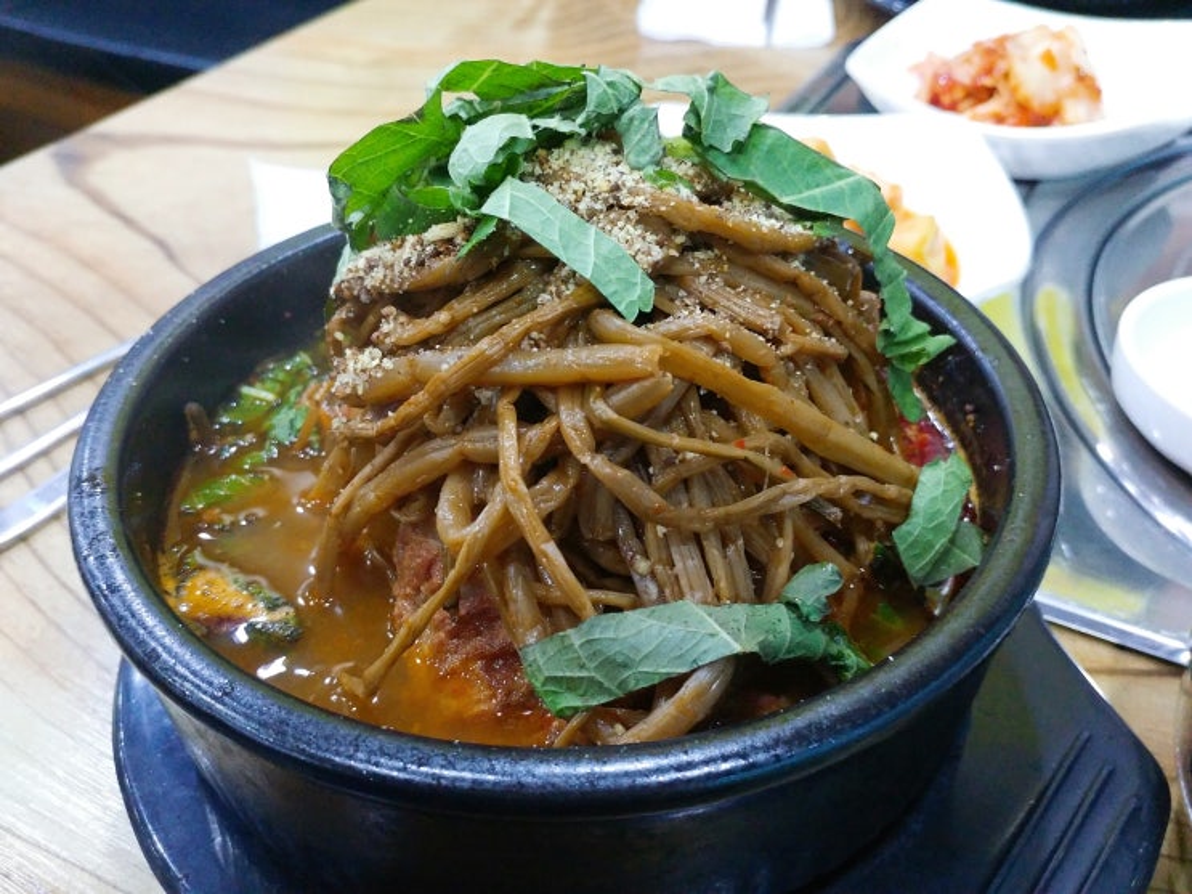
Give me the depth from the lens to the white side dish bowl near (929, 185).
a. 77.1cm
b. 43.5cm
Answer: b
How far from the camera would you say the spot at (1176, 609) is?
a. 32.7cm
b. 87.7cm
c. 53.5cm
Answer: a
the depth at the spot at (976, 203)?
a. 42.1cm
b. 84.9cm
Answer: a
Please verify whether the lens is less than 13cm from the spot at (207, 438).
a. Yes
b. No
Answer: b
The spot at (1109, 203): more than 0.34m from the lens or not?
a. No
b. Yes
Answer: b
